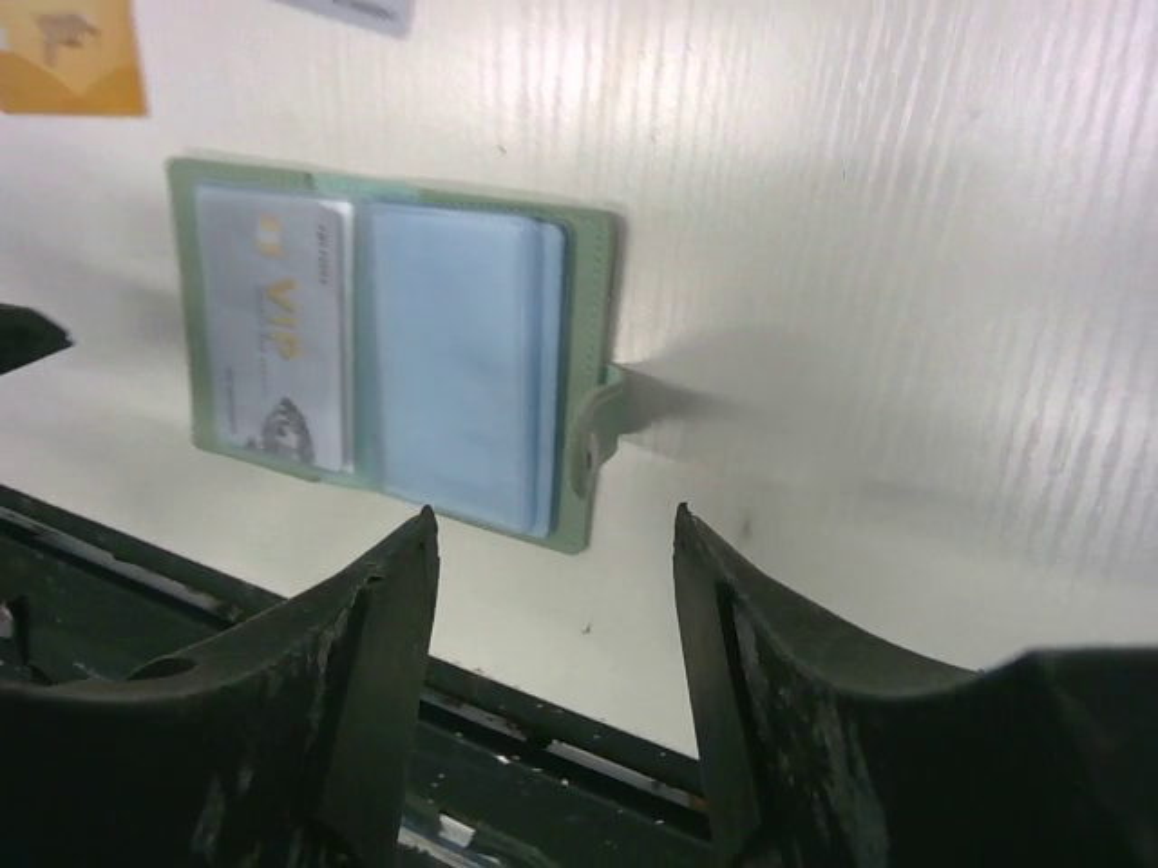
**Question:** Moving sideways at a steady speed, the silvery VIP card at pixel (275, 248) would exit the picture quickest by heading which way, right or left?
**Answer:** left

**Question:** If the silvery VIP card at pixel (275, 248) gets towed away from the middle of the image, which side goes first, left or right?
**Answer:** left

